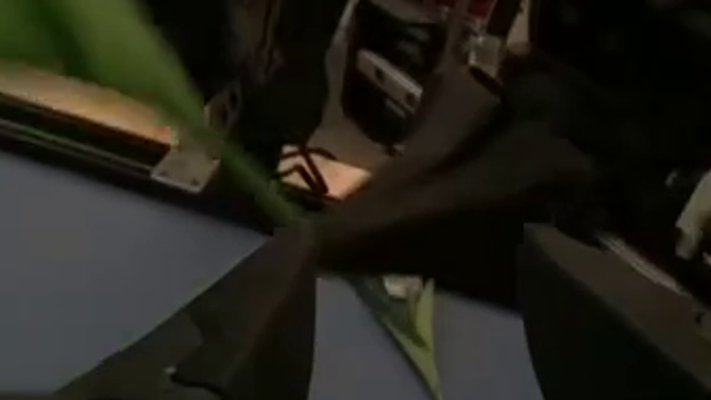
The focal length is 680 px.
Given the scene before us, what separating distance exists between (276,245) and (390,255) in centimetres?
10.3

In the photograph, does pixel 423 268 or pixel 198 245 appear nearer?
pixel 423 268

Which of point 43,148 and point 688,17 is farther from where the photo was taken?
point 43,148

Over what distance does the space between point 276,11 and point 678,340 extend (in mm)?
513

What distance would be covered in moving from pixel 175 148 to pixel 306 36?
0.722ft

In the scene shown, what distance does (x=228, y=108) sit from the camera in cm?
58.8

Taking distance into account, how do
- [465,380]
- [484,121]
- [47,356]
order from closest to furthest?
[484,121], [47,356], [465,380]

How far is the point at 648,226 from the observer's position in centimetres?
20.3

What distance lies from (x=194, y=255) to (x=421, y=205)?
17.22 inches

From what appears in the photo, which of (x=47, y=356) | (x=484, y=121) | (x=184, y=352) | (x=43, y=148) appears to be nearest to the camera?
(x=184, y=352)

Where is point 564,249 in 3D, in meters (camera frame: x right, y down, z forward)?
(0.029, 0.007, 0.096)

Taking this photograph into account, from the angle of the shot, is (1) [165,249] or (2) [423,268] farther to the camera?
(1) [165,249]

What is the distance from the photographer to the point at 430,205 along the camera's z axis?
0.194m

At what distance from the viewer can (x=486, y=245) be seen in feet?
0.676

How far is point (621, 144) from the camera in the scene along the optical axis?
0.208m

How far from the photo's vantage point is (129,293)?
1.763 feet

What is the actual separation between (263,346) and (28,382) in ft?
1.427

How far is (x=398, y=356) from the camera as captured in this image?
565 mm

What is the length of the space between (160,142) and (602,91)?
575mm

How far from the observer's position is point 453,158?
20.7 centimetres

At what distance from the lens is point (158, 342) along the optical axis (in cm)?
6.8

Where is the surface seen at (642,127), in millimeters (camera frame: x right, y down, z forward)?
(89, -23, 209)

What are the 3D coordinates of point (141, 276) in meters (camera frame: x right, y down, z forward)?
(-0.172, 0.061, 0.557)
